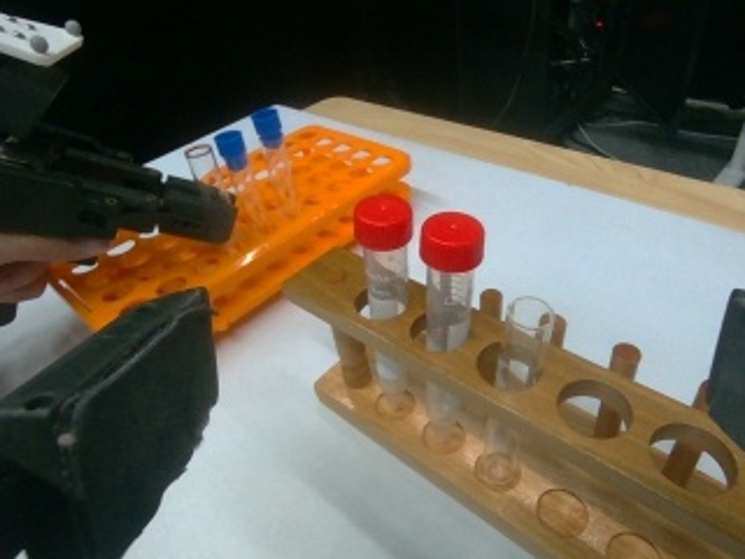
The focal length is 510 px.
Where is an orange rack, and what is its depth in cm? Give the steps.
Pixel: (350, 168)
Edge pixels: (89, 326), (396, 150)
Size in pixels = √((396 - 89)² + (326 - 150)²) = 354 px
Real size ≈ 24.0 cm
Distance from the camera = focal length × real size / size in pixels = 510 × 24.0 / 354 = 34.6 cm
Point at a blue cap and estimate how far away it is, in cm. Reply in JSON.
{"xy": [229, 140], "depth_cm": 28.4}
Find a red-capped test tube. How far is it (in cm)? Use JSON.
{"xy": [452, 231], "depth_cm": 16.0}
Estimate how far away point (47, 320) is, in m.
0.352
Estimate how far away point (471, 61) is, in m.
1.531
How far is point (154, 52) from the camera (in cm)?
109.6
